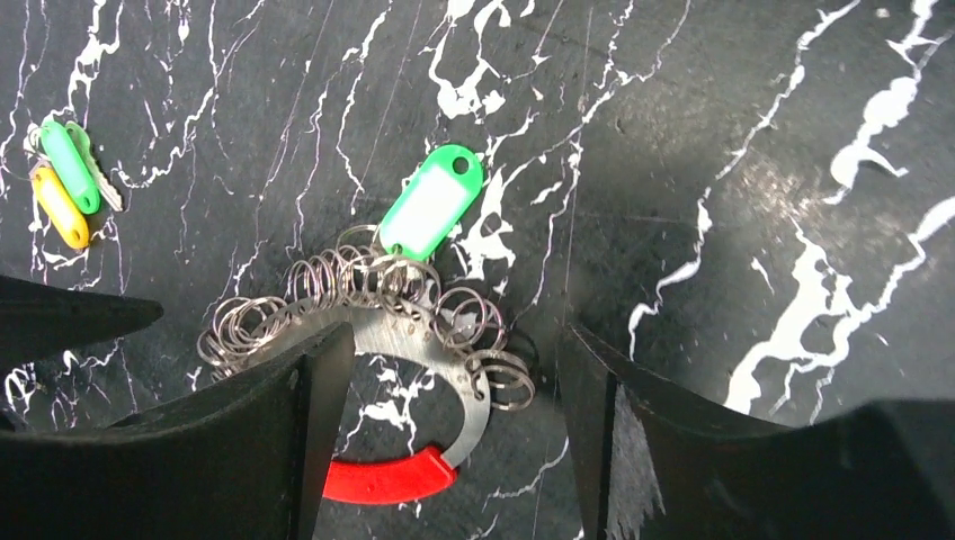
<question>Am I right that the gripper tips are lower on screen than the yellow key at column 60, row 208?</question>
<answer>yes</answer>
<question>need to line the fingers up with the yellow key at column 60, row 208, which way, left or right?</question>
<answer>left</answer>
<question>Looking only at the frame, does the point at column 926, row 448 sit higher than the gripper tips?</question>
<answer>no</answer>
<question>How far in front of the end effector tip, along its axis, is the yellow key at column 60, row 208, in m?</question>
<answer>0.111</answer>
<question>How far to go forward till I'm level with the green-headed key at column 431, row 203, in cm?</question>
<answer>5.0</answer>
